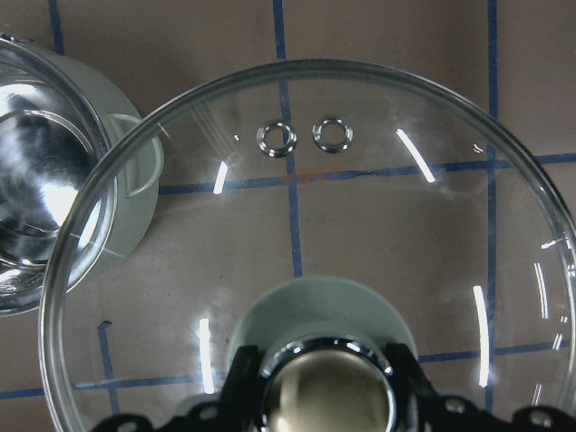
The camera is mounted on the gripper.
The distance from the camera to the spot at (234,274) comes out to 50.4 centimetres.
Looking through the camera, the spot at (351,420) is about 12.6 centimetres away.
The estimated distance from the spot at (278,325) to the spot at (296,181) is 34.5 centimetres.
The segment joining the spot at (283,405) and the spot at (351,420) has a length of 2.1 centimetres.
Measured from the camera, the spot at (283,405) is 12.7 centimetres away.
